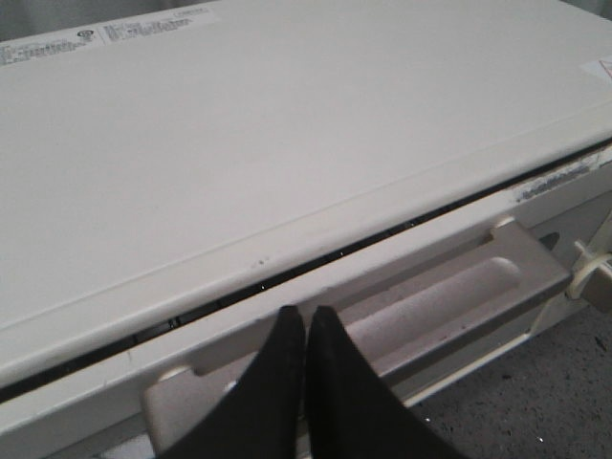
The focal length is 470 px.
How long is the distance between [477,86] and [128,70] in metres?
0.152

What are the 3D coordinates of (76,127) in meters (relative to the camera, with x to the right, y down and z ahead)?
(-0.087, -0.031, 0.180)

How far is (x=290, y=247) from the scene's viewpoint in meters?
0.136

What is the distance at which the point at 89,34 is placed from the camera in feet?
0.782

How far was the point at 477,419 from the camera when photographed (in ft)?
0.984

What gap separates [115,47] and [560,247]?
23.8cm

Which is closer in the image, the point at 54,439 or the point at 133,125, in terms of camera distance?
the point at 54,439

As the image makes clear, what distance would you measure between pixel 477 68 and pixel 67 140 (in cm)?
17.1

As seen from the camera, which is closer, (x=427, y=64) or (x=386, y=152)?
(x=386, y=152)

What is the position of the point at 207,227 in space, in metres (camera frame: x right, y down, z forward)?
(-0.030, 0.005, 0.141)

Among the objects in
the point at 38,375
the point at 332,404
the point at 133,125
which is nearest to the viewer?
the point at 332,404

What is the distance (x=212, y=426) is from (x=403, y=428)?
0.088 ft

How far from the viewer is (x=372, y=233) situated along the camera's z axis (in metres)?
0.145

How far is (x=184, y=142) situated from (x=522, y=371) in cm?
27.8

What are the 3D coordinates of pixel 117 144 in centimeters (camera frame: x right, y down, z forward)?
(-6.9, -2.4, 17.2)

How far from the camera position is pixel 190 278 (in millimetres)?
128

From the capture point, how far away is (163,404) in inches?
4.71

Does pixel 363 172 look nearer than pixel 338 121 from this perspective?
Yes

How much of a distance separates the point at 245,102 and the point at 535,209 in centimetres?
11.8

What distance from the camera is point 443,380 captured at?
0.280 meters

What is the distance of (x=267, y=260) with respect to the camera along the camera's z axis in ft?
0.436

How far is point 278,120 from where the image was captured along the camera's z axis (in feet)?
0.597

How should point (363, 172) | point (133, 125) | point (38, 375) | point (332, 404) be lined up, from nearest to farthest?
1. point (332, 404)
2. point (38, 375)
3. point (363, 172)
4. point (133, 125)
